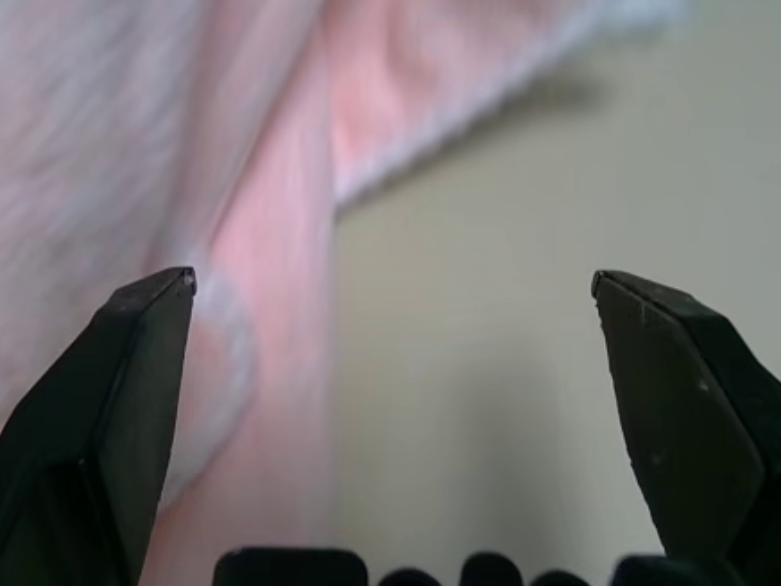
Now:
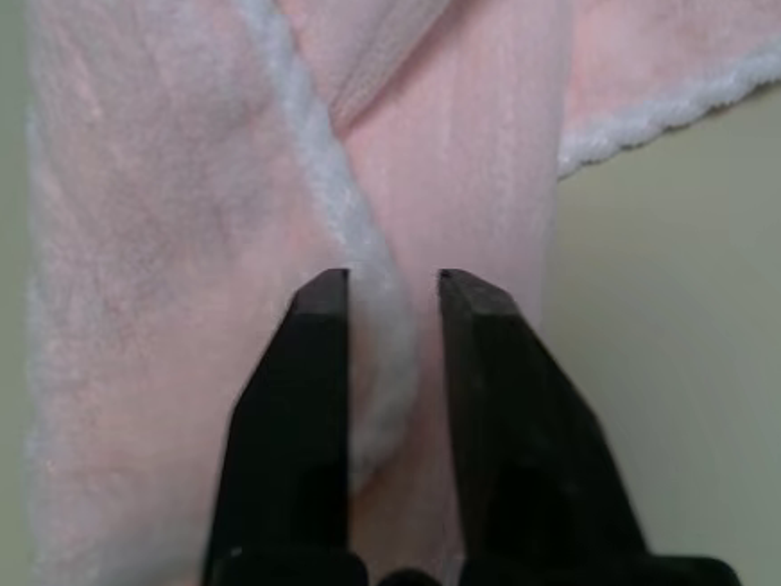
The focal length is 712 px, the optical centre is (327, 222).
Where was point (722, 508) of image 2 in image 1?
[450, 492]
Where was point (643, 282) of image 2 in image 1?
[409, 327]
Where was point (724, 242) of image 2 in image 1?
[468, 301]
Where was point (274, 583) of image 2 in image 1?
on the gripper
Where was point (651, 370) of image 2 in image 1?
[408, 391]
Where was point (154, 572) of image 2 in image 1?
out of view
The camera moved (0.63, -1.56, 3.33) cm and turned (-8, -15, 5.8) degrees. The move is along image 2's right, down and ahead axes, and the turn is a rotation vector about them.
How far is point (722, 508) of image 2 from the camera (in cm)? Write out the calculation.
In image 1: (450, 492)
Lens distortion: small
Corrected for the turn = (450, 492) rotated by (8, 15, -5.8) degrees = (670, 377)
Disparity in y = 377 − 508 = -131 px
Pixels from centre = 377 − 222 = 155 px
Depth = (focal length × move down − pixels from centre × move ahead) / disparity = (712 × (-1.56) − 155 × 3.33) / (-131) = (-1110.72 − 516.15) / (-131) = -1626.87 / (-131) = 12.4 cm
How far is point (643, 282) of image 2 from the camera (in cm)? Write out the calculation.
In image 1: (409, 327)
Lens distortion: small
Corrected for the turn = (409, 327) rotated by (8, 15, -5.8) degrees = (612, 211)
Disparity in y = 211 − 282 = -71 px
Pixels from centre = 211 − 222 = -11 px
Depth = (focal length × move down − pixels from centre × move ahead) / disparity = (712 × (-1.56) − (-11) × 3.33) / (-71) = (-1110.72 − (-36.63)) / (-71) = -1074.09 / (-71) = 15.1 cm
